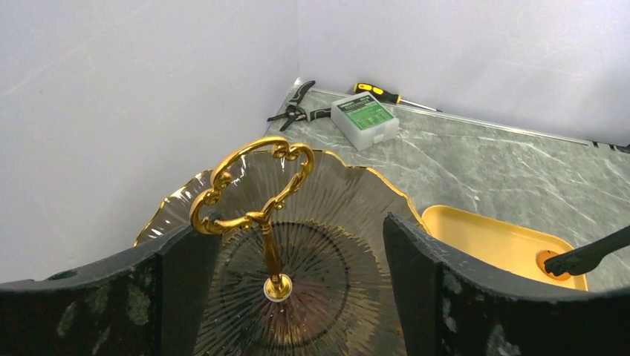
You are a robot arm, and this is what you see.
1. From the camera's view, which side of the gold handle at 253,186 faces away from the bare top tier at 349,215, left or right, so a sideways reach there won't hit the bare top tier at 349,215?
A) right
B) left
B
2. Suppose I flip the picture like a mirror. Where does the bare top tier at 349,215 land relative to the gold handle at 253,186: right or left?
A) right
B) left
B
